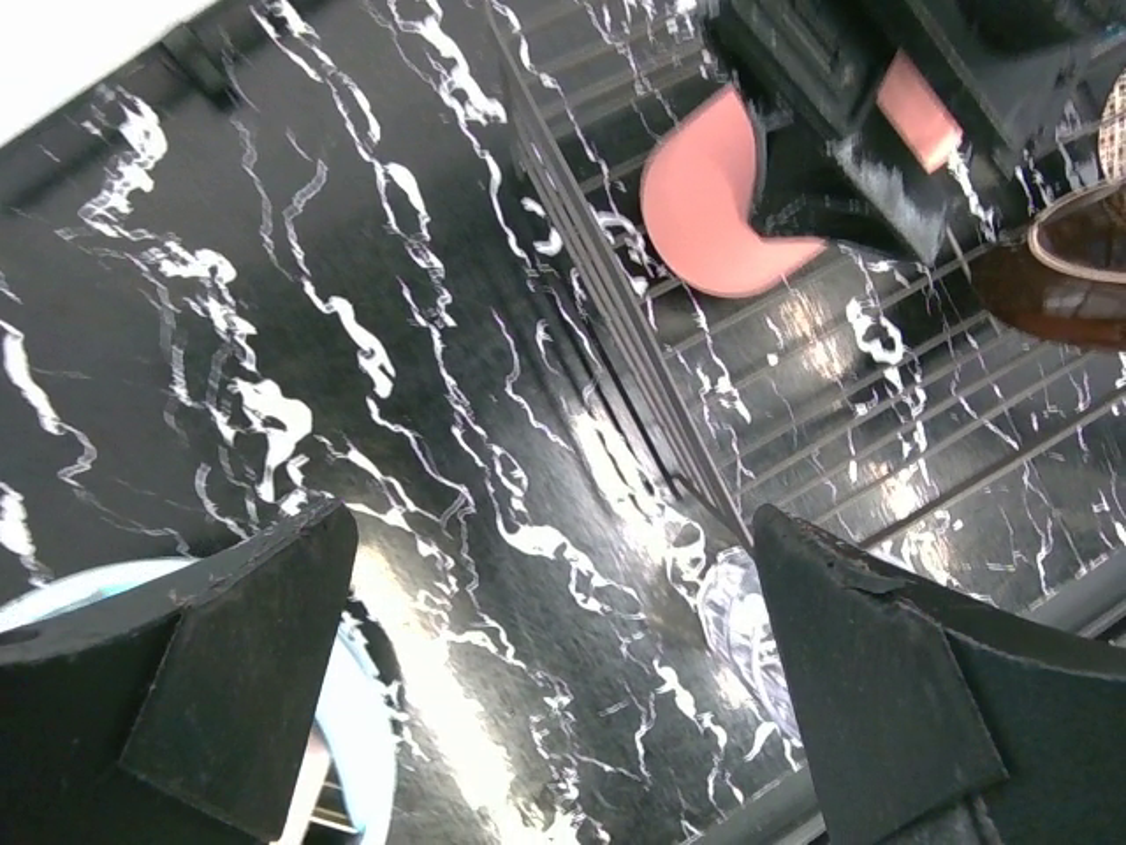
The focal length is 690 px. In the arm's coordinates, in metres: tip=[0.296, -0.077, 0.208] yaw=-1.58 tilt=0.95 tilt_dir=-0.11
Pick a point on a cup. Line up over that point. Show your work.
Cup: pixel (722, 194)
Where the gripper would land: (502, 498)
Gap right in the image ≈ 0.082 m
Gap up in the image ≈ 0.126 m
Image right, in the arm's axes = (cos(yaw), sin(yaw)) = (cos(-1.58), sin(-1.58)) = (-0.009, -1.000)
Image up, in the arm's axes = (-sin(yaw), cos(yaw)) = (1.000, -0.009)
Move = gap right · image right + gap up · image up = 0.082 · (-0.009, -1.000) + 0.126 · (1.000, -0.009) = (0.125, -0.083) m
Target = tip + move = (0.296, -0.077) + (0.125, -0.083) = (0.421, -0.160) m
Distance to move = √(0.125² + (-0.083)²) = 0.150 m
Lined up before the move (within 0.02 m)? 0.150 ≥ 0.02, so no
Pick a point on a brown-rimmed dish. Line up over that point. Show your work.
Brown-rimmed dish: pixel (1077, 264)
Where the gripper would land: (502, 498)
Gap right in the image ≈ 0.251 m
Gap up in the image ≈ 0.108 m
Image right, in the arm's axes = (cos(yaw), sin(yaw)) = (cos(-1.58), sin(-1.58)) = (-0.009, -1.000)
Image up, in the arm's axes = (-sin(yaw), cos(yaw)) = (1.000, -0.009)
Move = gap right · image right + gap up · image up = 0.251 · (-0.009, -1.000) + 0.108 · (1.000, -0.009) = (0.106, -0.252) m
Target = tip + move = (0.296, -0.077) + (0.106, -0.252) = (0.402, -0.329) m
Distance to move = √(0.106² + (-0.252)²) = 0.273 m
Lined up before the move (within 0.02 m)? 0.273 ≥ 0.02, so no
